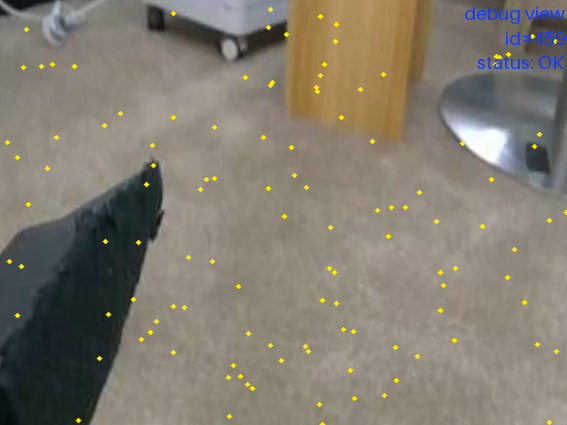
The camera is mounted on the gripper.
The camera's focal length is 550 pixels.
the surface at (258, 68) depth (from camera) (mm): 1240
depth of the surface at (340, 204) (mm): 828
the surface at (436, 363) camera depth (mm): 596
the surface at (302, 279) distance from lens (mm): 697
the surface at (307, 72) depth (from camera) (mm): 1018
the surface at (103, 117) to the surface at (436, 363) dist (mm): 690
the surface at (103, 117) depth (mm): 1011
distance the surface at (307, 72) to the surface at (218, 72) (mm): 265
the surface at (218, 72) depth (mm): 1204
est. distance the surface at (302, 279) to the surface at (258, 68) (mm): 630
